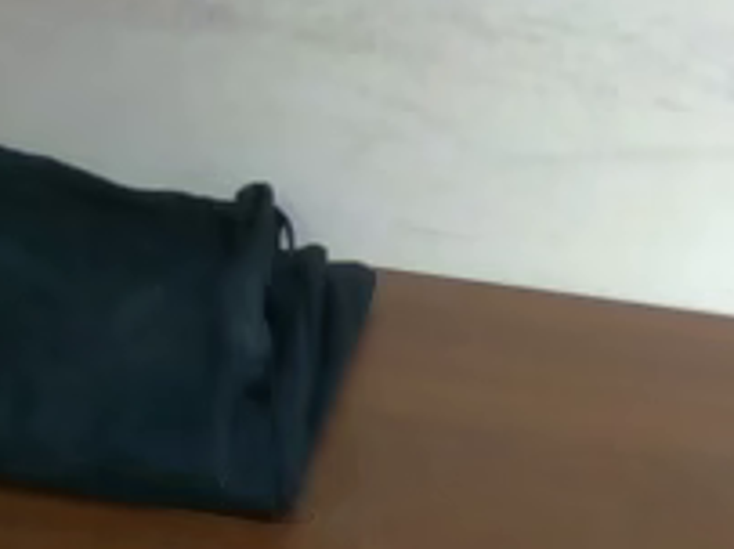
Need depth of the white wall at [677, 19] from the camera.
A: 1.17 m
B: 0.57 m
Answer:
B
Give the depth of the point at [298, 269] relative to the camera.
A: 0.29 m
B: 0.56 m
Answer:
B
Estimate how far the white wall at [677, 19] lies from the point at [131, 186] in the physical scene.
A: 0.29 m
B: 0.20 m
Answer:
A
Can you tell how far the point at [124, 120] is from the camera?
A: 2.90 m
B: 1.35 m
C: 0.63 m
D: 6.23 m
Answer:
C
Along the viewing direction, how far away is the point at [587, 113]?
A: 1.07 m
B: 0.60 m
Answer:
B
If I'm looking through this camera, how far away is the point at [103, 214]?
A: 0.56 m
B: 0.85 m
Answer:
A
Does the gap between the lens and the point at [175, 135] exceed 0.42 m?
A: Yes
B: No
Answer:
A
